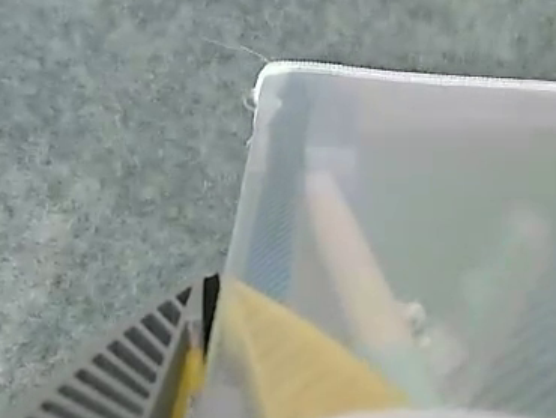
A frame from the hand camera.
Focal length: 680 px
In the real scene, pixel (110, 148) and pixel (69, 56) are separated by 39mm, point to point.
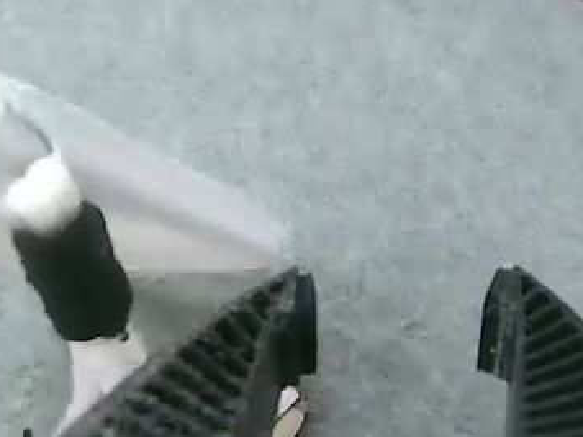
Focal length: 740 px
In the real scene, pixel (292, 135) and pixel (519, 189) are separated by 129mm, point to point.
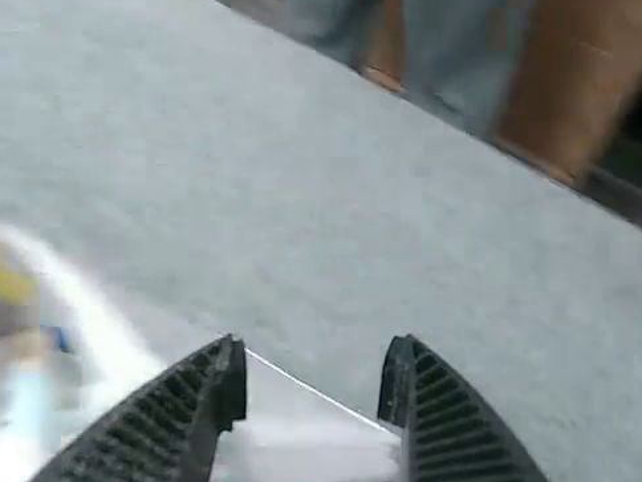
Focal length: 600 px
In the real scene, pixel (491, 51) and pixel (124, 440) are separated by 817mm, point to point.
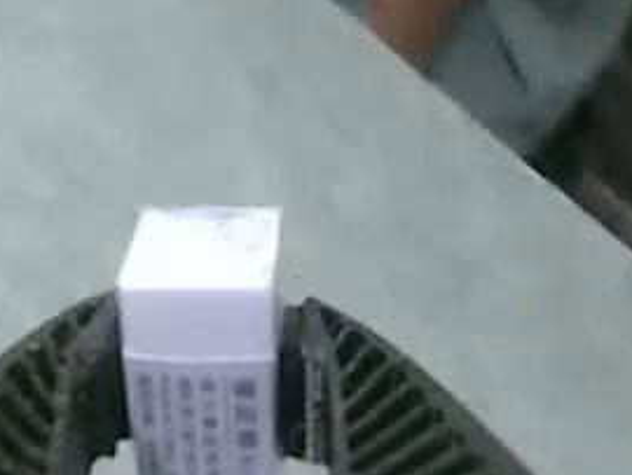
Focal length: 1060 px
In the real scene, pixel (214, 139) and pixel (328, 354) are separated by 317mm, point to point.
